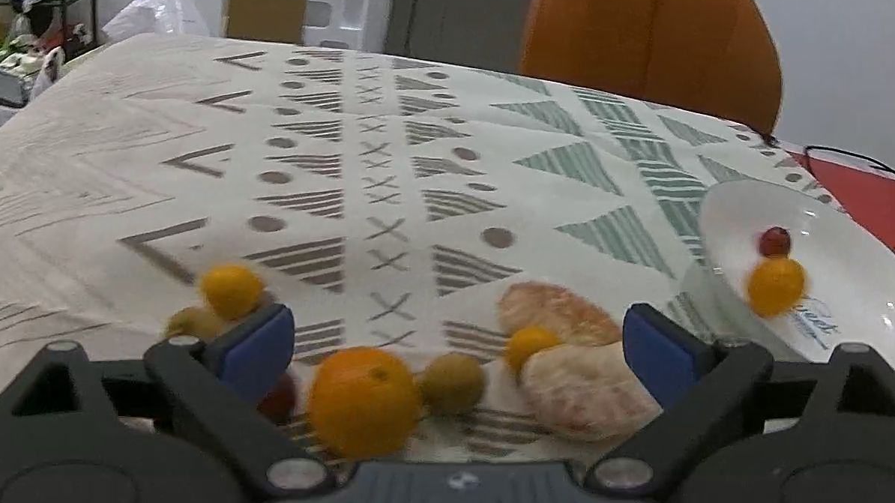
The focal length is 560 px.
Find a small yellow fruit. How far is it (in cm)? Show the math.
Pixel: (530, 345)
Edges: (505, 362), (548, 330)
Apparent size = √((548 − 505)² + (362 − 330)²) = 54 px
Real size ≈ 2.3 cm
Distance = focal length × real size / apparent size = 560 × 2.3 / 54 = 23.9 cm
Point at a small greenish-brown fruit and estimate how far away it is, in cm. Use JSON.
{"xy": [452, 381], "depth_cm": 20.6}
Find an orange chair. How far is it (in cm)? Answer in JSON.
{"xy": [654, 31], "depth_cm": 81.8}
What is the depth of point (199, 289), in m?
0.23
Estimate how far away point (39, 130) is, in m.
0.30
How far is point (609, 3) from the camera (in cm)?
75.8
